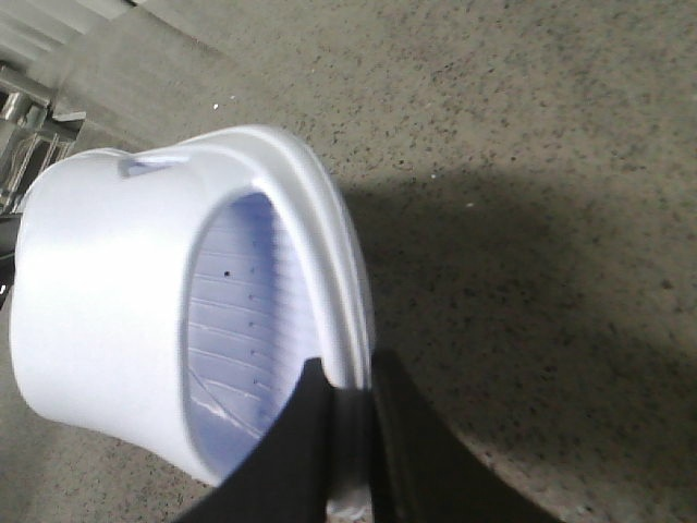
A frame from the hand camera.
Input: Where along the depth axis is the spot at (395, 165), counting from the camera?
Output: 282 mm
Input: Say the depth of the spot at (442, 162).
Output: 259 mm
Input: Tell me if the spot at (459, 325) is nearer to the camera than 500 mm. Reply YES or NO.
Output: YES
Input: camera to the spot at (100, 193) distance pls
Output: 139 mm
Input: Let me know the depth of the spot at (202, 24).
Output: 573 mm
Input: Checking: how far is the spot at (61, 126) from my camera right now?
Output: 936 mm
